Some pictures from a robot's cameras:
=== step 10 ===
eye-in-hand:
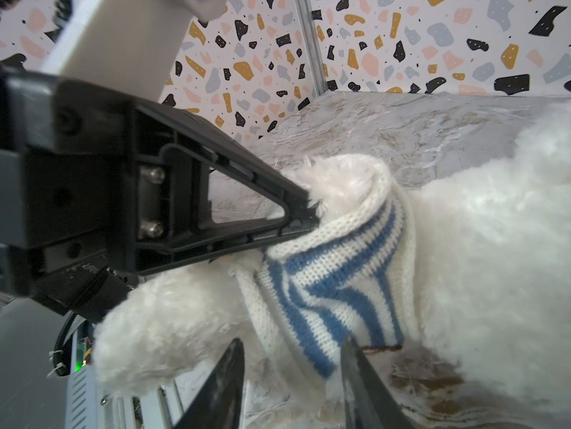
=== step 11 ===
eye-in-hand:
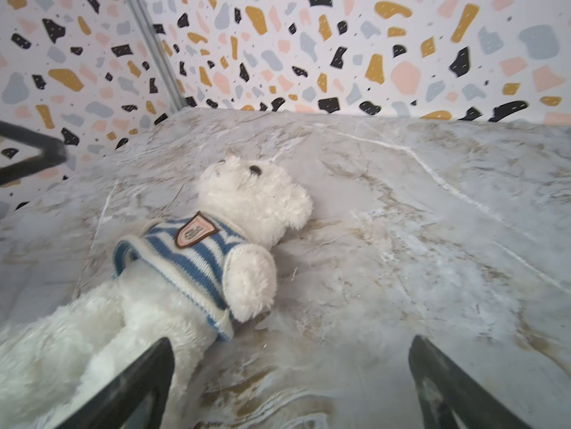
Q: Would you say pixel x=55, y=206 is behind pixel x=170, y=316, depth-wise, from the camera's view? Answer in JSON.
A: {"estimate": true}
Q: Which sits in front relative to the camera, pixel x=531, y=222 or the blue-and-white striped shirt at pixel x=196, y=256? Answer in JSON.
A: {"estimate": "blue-and-white striped shirt at pixel x=196, y=256"}
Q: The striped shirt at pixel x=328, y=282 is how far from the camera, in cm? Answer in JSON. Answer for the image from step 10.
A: {"estimate_cm": 10.1}
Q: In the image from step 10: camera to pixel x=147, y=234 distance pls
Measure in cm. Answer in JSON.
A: {"estimate_cm": 9.9}
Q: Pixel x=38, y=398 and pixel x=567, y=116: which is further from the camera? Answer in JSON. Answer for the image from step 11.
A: {"estimate": "pixel x=567, y=116"}
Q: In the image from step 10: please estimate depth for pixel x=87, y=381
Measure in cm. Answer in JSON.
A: {"estimate_cm": 33.2}
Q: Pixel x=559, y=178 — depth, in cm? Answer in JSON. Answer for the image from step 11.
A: {"estimate_cm": 29.8}
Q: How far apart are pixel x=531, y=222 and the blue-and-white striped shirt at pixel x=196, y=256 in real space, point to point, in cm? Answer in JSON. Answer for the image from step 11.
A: {"estimate_cm": 35.7}
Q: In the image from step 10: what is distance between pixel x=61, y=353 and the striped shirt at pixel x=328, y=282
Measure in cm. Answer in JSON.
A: {"estimate_cm": 49.0}
